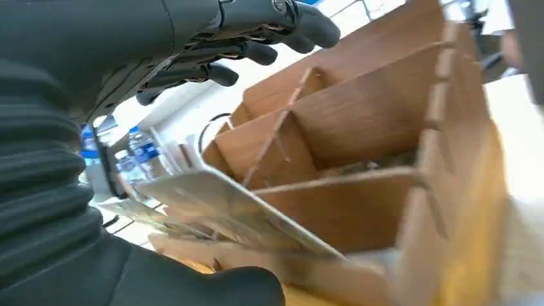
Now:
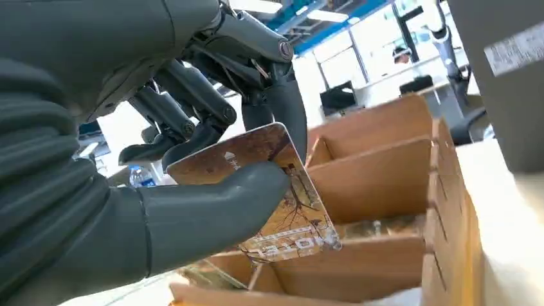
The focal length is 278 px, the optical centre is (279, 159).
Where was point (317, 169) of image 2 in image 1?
[304, 101]
